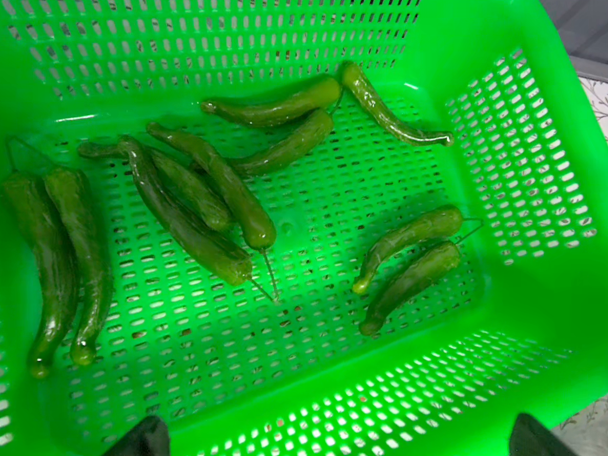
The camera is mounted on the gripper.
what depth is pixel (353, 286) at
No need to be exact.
0.24 meters.

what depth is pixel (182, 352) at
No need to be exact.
0.22 meters.

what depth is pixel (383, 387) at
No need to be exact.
0.21 meters.

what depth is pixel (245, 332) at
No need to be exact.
0.23 meters.

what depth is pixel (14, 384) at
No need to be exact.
0.18 meters.

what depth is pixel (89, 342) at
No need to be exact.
0.20 meters.

